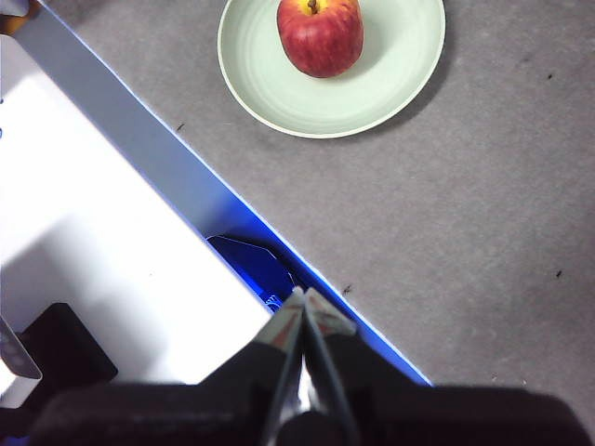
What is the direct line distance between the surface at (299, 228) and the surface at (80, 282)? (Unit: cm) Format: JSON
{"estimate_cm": 20.7}
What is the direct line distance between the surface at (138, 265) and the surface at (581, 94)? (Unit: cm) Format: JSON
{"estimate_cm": 40.7}
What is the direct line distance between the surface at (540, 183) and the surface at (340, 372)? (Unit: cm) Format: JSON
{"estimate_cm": 32.1}
